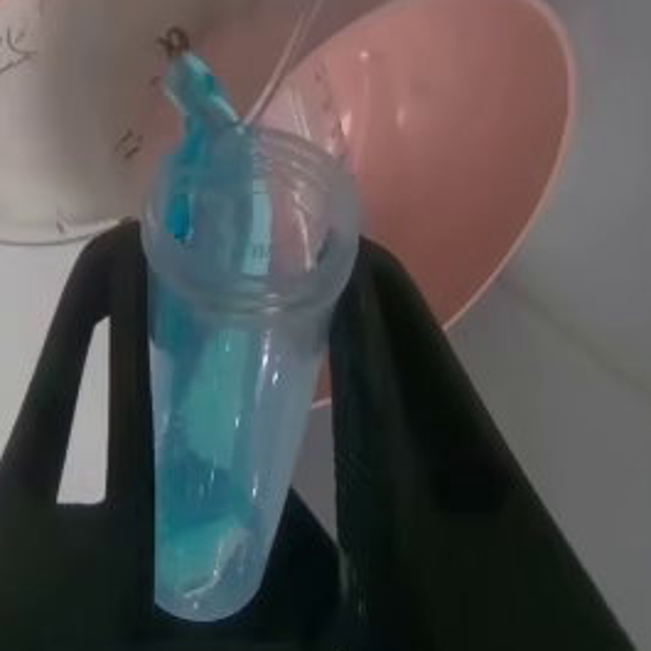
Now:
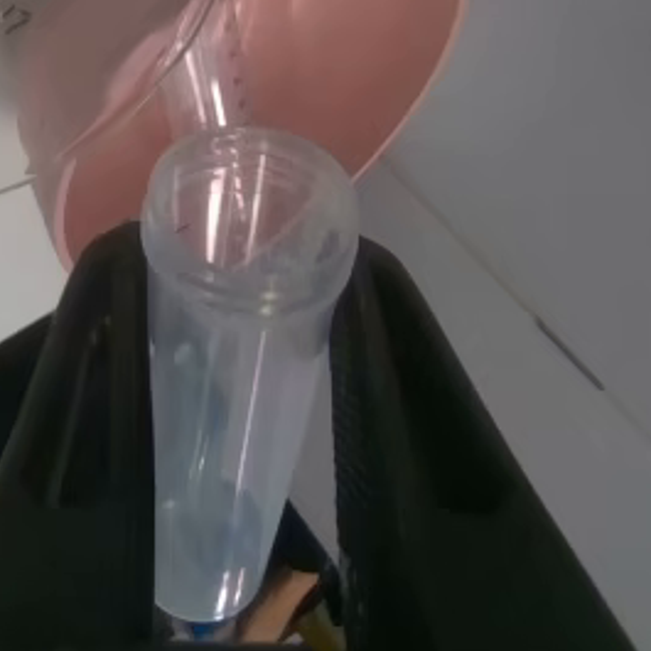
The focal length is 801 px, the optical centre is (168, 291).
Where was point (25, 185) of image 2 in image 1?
hidden
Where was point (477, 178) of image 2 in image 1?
[623, 303]
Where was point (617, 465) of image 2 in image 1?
out of view
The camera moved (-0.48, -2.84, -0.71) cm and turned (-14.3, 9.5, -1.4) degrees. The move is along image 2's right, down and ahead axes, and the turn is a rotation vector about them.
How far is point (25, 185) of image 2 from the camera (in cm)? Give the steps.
In image 1: hidden, so can't triangulate
Depth by eye ≈ 31.7 cm
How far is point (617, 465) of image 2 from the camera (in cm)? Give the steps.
In image 1: out of view, so can't triangulate
Depth by eye ≈ 40.0 cm
